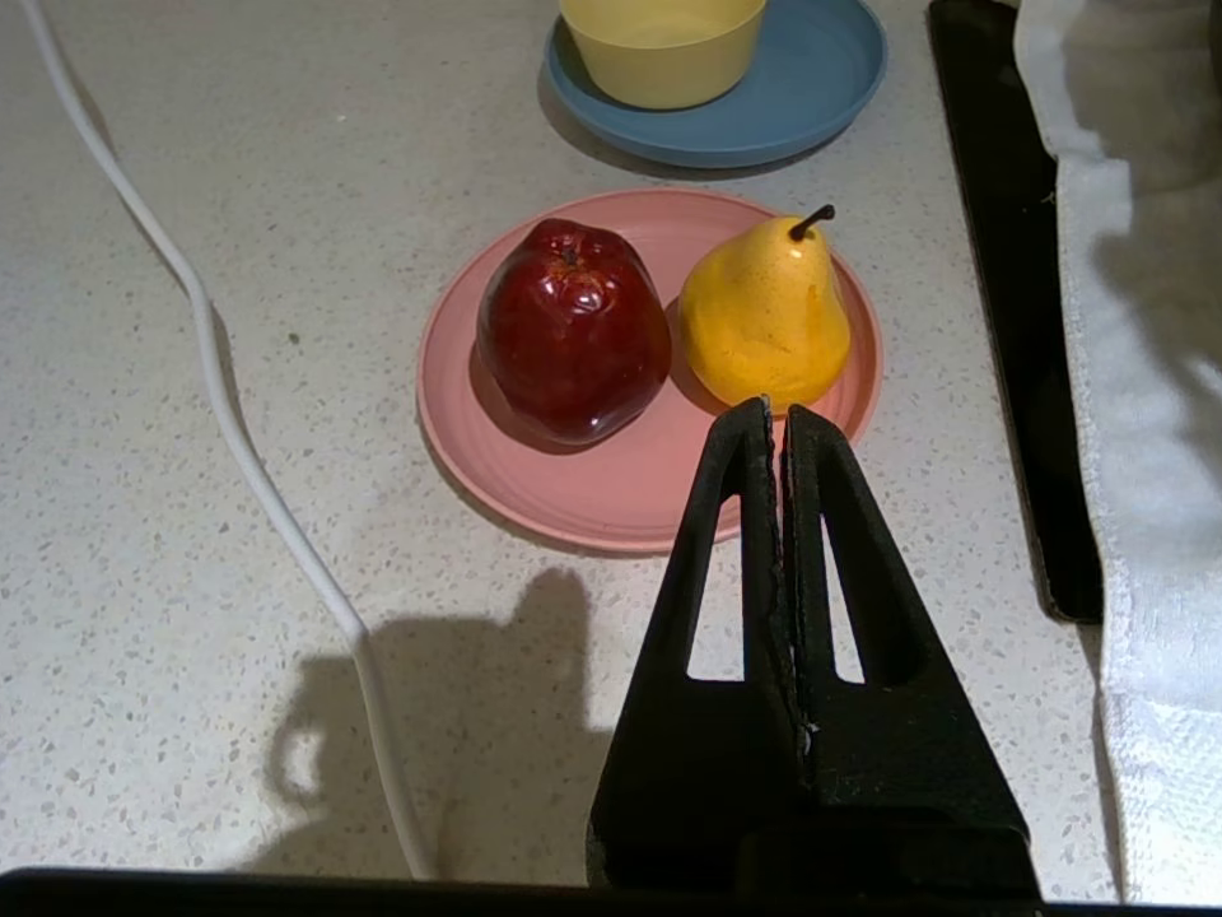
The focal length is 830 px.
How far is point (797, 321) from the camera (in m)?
0.320
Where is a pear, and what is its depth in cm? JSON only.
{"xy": [760, 303], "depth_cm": 31.6}
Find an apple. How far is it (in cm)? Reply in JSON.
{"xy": [573, 341], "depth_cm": 30.3}
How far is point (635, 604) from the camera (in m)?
0.332
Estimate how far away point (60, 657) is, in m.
0.319
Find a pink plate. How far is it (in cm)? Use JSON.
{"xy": [596, 498], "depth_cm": 35.0}
